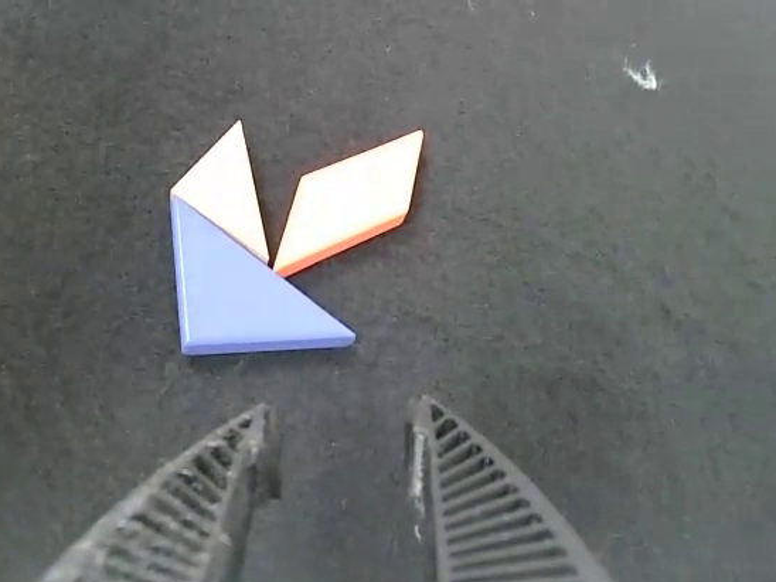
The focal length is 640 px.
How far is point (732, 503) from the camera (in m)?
0.195
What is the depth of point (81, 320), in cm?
17.0
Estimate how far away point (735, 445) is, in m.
0.203
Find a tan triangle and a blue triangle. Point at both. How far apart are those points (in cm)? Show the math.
Tan triangle: at (217, 187), depth ≈ 19.3 cm
Blue triangle: at (237, 305), depth ≈ 17.8 cm
Offset in the image plane ≈ 3.7 cm
Depth offset = 19.3 - 17.8 = 1.5 cm
Distance = √(offset in the image plane² + depth offset²) = √(3.7² + 1.5²) = 4.0 cm
